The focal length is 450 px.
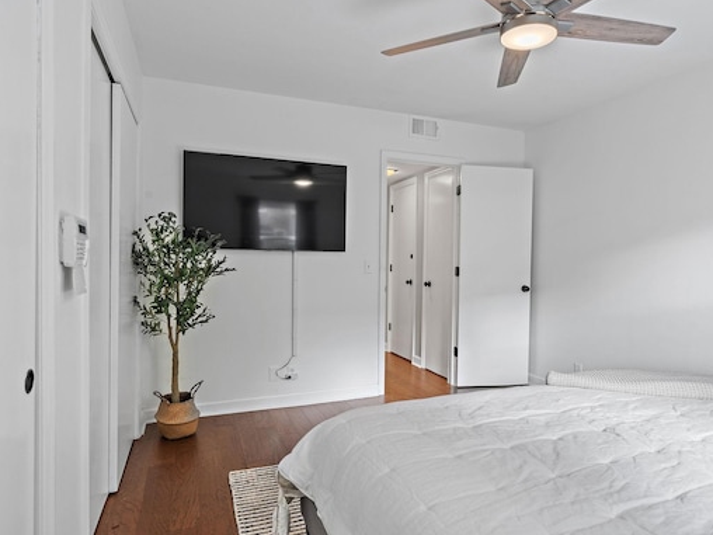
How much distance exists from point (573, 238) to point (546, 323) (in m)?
0.85

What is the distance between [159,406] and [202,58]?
2.35 meters

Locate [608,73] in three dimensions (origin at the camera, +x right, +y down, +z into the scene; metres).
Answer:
(1.75, -1.35, 3.06)

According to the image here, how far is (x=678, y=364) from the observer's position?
297 centimetres

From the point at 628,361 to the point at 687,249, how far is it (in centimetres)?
93

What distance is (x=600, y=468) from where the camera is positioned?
1.18 metres

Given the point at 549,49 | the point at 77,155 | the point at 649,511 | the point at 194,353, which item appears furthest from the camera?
the point at 194,353

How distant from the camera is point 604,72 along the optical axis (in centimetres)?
304

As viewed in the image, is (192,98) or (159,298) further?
(192,98)

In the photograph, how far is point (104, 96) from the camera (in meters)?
2.17

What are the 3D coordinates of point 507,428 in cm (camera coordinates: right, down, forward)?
(51, 54, 147)

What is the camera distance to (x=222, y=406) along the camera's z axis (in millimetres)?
3487

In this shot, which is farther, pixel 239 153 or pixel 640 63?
pixel 239 153

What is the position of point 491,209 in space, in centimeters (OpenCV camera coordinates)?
(129, -54, 420)

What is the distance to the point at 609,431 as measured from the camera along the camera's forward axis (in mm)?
1448

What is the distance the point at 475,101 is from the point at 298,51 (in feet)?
5.16

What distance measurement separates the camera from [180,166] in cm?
341

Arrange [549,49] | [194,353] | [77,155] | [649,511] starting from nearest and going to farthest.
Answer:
1. [649,511]
2. [77,155]
3. [549,49]
4. [194,353]

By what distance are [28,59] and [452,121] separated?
363 centimetres

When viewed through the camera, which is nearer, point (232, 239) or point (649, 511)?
point (649, 511)

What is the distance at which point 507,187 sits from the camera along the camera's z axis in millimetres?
4231

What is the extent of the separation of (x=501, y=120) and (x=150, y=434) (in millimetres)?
3845

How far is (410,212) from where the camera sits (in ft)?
17.7
